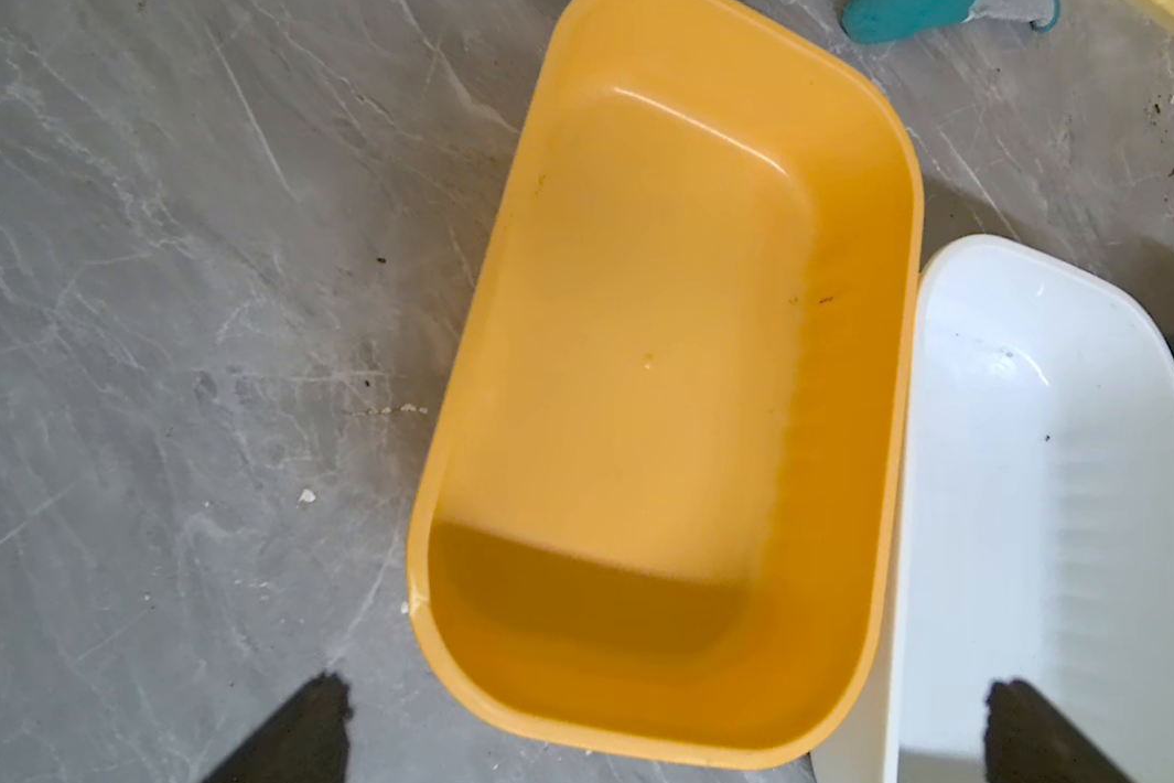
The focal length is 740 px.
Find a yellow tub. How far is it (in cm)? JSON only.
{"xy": [660, 481], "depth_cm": 30.0}
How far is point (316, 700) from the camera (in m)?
0.09
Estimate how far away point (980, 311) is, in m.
0.37
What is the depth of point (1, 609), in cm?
21.4
